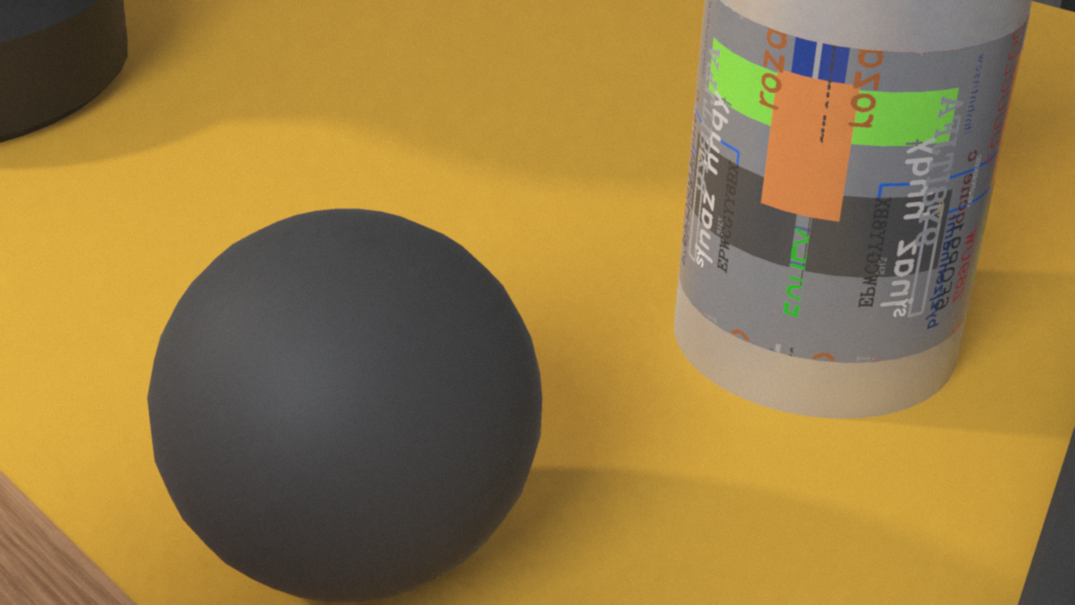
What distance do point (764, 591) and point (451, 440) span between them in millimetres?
79

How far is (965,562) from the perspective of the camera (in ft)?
1.061

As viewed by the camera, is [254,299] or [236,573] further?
[236,573]

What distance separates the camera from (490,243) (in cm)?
42.2

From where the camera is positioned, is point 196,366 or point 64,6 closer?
point 196,366

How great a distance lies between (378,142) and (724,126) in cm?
15.2

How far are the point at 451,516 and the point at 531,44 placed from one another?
0.283 m

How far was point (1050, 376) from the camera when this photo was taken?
38.0cm

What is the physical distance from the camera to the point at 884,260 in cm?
34.1

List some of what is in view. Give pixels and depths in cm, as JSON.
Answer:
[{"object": "ball", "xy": [345, 405], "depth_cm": 26.5}]

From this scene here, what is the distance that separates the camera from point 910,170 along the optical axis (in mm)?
331

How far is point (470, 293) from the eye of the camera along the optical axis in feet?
0.926

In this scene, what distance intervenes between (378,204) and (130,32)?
0.141m

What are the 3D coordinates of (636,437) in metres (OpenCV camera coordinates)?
(0.021, 0.029, 0.354)

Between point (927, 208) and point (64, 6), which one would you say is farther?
point (64, 6)

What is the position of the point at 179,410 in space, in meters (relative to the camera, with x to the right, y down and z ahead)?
(-0.060, 0.018, 0.275)

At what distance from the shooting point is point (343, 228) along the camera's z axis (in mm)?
283

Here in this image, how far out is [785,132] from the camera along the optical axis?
331mm
